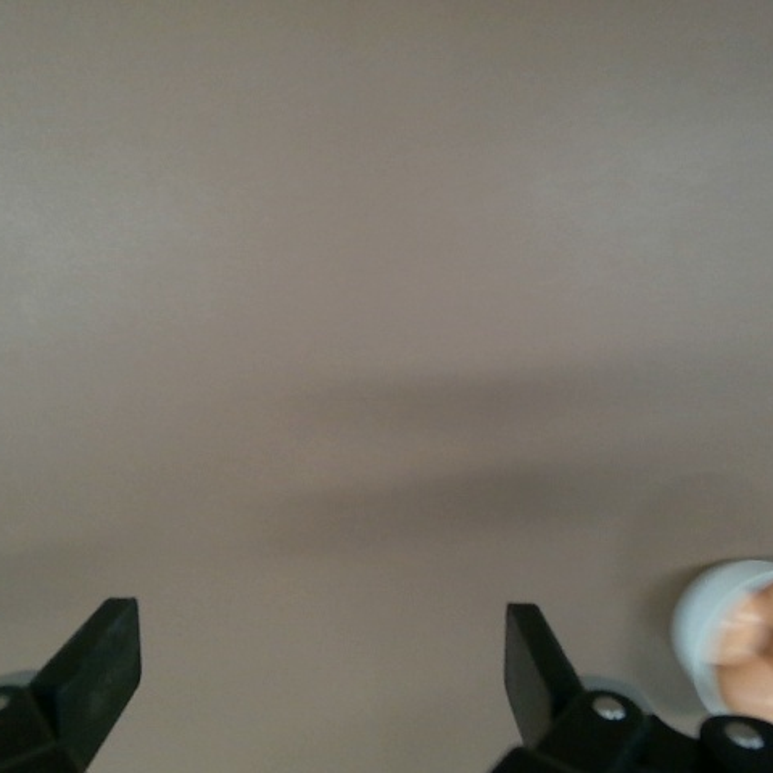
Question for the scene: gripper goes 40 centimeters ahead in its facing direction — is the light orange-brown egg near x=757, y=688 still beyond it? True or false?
False
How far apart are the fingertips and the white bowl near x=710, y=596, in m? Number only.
0.37
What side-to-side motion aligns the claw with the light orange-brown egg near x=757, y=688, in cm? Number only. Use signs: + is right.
27
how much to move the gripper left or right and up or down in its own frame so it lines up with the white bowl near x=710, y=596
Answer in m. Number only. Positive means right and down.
0.25, 0.11
